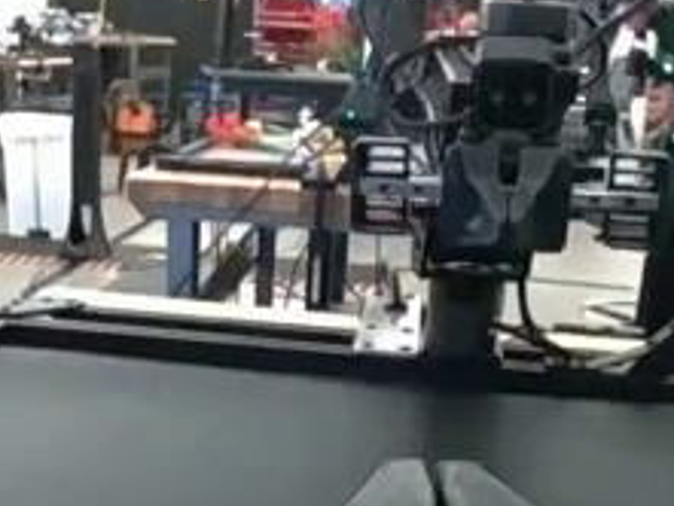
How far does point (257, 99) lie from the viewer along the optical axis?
326.3 centimetres

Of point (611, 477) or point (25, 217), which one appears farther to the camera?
point (25, 217)

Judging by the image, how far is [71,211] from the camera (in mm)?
4966

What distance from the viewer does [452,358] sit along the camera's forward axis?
2.501 ft

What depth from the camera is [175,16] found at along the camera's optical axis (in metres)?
5.170

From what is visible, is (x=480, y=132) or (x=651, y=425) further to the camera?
(x=651, y=425)

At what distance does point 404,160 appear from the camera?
598mm

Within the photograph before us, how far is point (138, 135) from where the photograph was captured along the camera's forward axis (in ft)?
17.111

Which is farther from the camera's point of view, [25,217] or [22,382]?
[25,217]

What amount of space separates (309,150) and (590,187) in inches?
64.34

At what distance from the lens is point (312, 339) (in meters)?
0.822

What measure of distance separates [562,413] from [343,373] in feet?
0.563

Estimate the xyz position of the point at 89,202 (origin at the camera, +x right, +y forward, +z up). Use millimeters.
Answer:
(-1230, 4988, 244)

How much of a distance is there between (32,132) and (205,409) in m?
4.580

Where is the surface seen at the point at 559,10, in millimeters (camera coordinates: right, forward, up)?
(134, 608, 145)

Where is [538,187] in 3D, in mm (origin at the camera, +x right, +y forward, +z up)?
(109, 541, 35)

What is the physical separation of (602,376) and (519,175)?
267mm

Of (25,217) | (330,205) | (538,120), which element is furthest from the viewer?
(25,217)

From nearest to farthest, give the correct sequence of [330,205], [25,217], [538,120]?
[538,120] → [330,205] → [25,217]

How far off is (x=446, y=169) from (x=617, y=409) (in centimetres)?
26.5

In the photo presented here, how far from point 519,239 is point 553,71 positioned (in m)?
0.101

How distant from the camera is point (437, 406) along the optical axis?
0.710 metres

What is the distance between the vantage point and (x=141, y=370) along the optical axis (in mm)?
751
